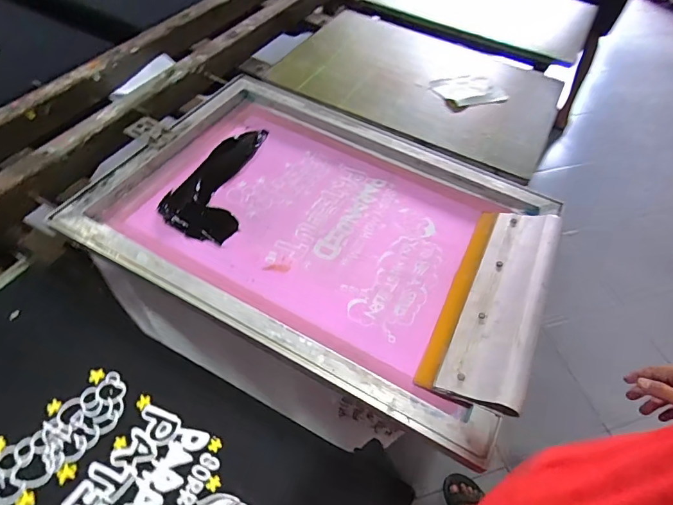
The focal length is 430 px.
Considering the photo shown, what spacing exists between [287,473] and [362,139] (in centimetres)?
57.5

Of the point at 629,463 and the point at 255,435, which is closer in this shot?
the point at 629,463

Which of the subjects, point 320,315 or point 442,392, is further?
point 320,315

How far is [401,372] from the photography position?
0.545 metres

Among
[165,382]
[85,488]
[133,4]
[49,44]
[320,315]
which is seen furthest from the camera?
[133,4]

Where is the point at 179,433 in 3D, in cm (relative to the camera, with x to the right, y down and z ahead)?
(-17.6, 20.3, 48.2)

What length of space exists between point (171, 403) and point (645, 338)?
192.3 centimetres

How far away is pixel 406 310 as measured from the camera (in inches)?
23.51

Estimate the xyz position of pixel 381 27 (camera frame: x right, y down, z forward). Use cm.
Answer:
(12.1, -59.2, 112.3)

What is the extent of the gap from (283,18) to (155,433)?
3.456ft

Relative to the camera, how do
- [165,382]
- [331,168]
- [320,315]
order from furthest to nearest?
[331,168] > [320,315] > [165,382]

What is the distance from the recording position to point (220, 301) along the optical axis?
1.851 ft

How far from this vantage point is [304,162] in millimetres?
761

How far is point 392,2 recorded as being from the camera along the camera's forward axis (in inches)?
52.98

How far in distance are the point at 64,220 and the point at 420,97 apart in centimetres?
69.7

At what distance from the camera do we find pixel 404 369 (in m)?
0.548

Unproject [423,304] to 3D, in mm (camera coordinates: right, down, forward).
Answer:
(125, 74, 609)

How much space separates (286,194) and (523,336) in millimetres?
416

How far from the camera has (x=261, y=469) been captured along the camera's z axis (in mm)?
464

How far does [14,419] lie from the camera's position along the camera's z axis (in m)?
0.480

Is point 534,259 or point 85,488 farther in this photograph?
point 534,259

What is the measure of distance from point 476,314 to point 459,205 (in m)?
0.227

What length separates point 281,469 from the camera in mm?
466
